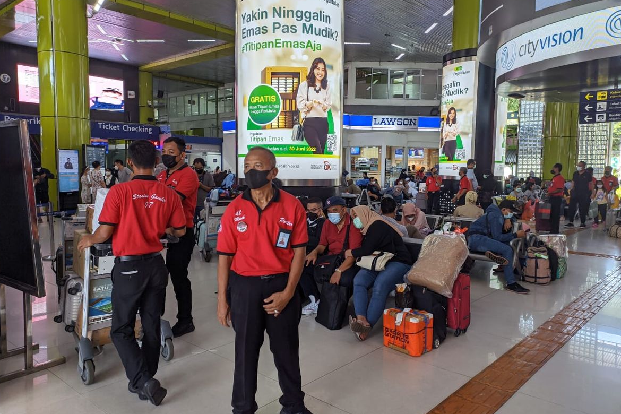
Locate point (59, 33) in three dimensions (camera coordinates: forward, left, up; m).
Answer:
(12.27, 6.97, 4.81)

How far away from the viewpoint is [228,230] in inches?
93.2

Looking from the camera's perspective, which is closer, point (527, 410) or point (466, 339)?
point (527, 410)

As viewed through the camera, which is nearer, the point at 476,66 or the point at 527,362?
the point at 527,362

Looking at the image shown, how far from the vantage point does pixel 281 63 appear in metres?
5.84

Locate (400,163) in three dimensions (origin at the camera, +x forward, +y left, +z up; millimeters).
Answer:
(25519, -5214, 2493)

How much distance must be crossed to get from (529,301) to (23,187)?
5.30m

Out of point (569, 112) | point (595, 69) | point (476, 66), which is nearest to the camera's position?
point (595, 69)

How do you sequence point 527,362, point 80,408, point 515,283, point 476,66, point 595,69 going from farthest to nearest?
point 476,66 → point 515,283 → point 527,362 → point 80,408 → point 595,69

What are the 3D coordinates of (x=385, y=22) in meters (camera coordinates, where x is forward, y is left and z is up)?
(17.29, -2.94, 7.21)

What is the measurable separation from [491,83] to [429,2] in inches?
187

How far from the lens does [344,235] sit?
4.63m

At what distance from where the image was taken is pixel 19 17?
16.2 m

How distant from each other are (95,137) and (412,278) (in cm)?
1791

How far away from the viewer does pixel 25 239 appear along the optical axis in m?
2.83

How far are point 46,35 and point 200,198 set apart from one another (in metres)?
8.17

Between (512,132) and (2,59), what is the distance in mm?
27139

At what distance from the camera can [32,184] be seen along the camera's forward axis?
2.73 metres

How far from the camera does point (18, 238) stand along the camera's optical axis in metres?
2.89

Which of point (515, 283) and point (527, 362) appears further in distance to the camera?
point (515, 283)

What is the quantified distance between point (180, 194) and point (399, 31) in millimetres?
16949

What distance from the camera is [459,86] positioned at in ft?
40.3

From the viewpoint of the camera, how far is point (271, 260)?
233 centimetres
